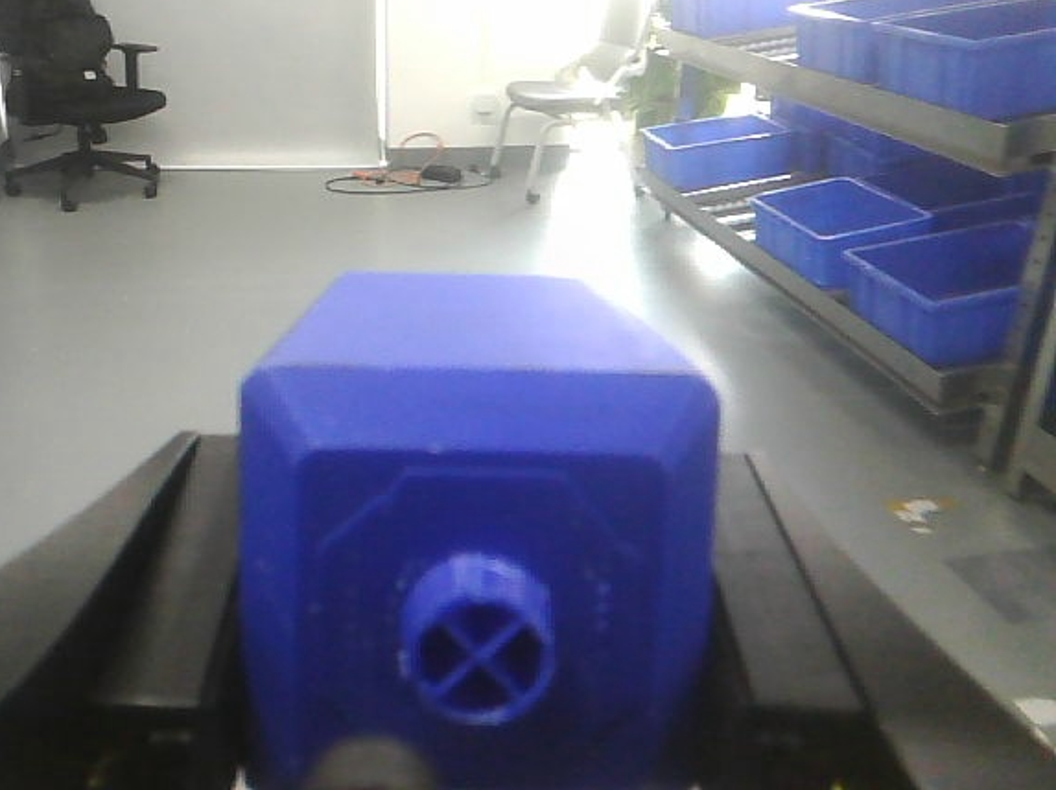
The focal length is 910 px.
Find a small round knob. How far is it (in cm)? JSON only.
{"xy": [476, 641], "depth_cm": 7.2}
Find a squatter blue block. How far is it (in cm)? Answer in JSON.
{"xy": [476, 441], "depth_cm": 7.4}
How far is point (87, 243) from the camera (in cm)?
300.3
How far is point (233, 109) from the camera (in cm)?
365.2
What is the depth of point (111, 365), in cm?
224.9
